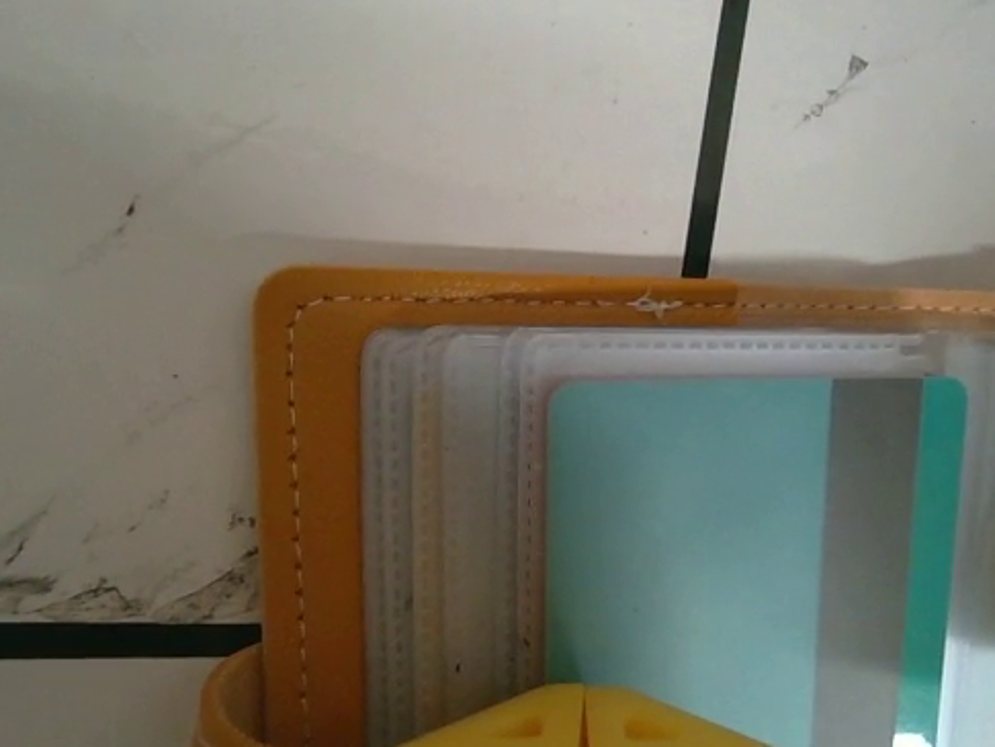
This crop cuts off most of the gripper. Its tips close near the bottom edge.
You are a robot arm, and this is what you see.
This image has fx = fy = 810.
- the teal credit card near (688,547) offset left or right of the fingertips: Right by 1.2 centimeters.
- the teal credit card near (688,547) ahead of fingertips along the gripper's pointing direction: 1.2 centimeters.
